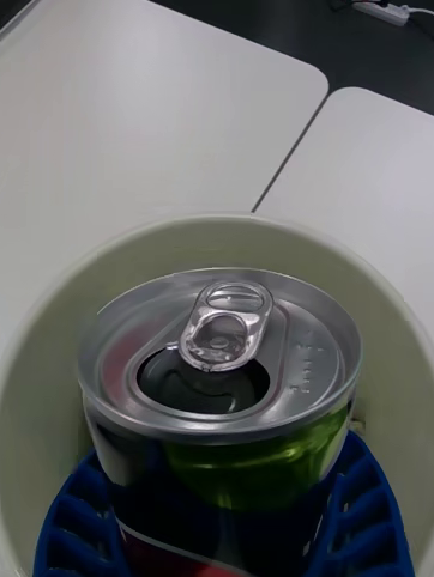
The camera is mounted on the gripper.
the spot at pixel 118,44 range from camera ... 64.3 centimeters
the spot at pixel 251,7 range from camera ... 195.9 centimeters
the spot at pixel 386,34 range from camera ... 186.7 centimeters
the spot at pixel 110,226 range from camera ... 51.5 centimeters
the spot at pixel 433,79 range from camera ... 174.9 centimeters
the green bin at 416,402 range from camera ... 22.5 centimeters
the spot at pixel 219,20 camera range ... 193.2 centimeters
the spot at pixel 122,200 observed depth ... 53.0 centimeters
